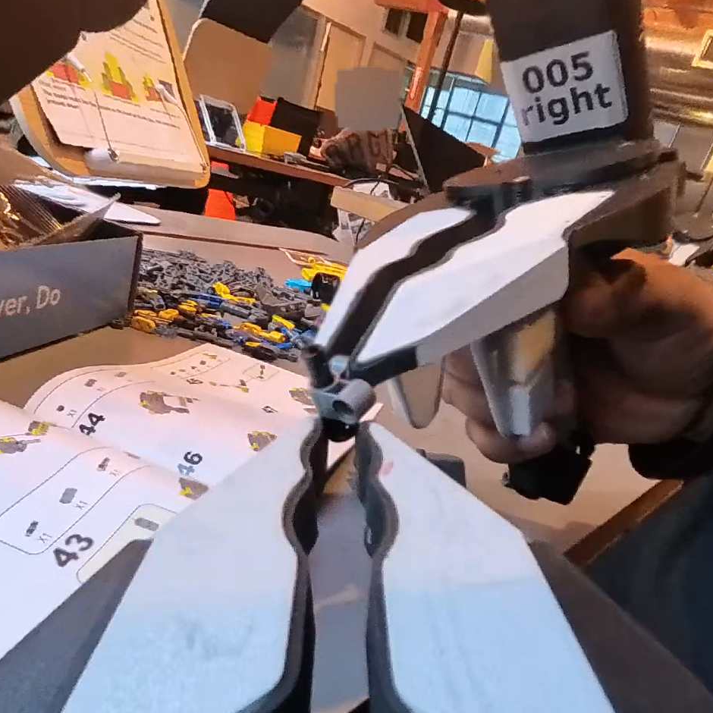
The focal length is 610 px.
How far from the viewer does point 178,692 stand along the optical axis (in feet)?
0.212

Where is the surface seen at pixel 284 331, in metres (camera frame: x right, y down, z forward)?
(-0.057, -0.014, 0.486)

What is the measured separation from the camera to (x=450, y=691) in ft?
0.215

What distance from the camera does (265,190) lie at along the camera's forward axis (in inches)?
97.74

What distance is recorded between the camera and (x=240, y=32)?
2.191 m

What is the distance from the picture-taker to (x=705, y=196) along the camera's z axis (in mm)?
5367

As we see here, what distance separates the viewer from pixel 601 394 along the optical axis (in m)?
0.242

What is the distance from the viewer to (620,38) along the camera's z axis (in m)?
0.223

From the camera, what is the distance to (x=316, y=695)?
156mm

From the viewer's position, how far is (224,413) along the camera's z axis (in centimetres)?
29.1
